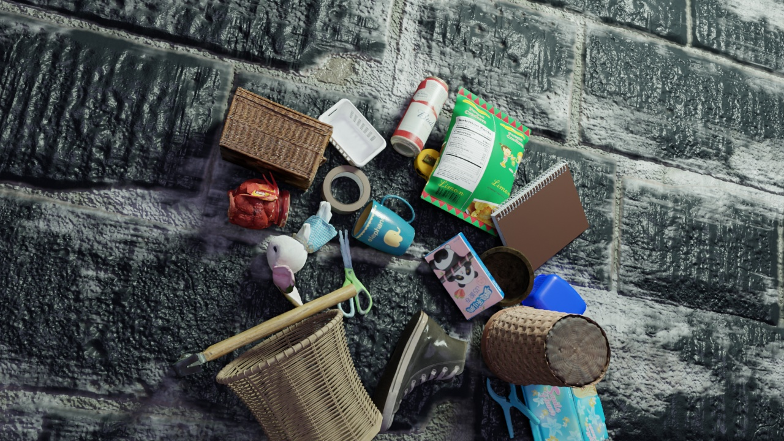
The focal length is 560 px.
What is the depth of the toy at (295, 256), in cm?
104.0
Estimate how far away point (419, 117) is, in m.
1.13
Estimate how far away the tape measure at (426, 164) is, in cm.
117.0
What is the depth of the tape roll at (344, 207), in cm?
111.2
